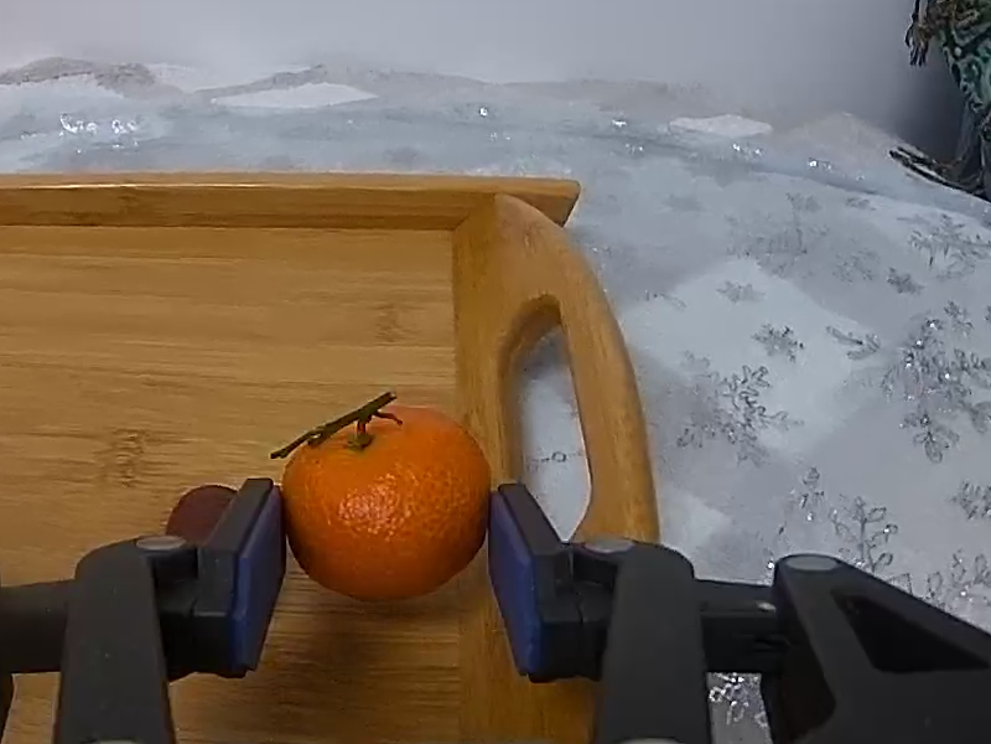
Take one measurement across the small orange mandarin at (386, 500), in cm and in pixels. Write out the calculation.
Actual size ≈ 3.2 cm
Endpoints: (345, 416), (432, 592)
Size in the image = √((432 − 345)² + (592 − 416)²) = 196 px
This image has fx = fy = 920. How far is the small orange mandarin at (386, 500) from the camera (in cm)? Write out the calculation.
Depth = focal length × actual size ÷ size in the image = 920 × 3.2 ÷ 196 = 15.0 cm
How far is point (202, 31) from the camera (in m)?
0.606
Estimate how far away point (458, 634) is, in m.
0.179
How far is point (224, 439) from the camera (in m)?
0.231
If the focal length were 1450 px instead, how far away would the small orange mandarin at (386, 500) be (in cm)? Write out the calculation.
Depth = focal length × actual size ÷ size in the image = 1450 × 3.2 ÷ 196 = 23.7 cm
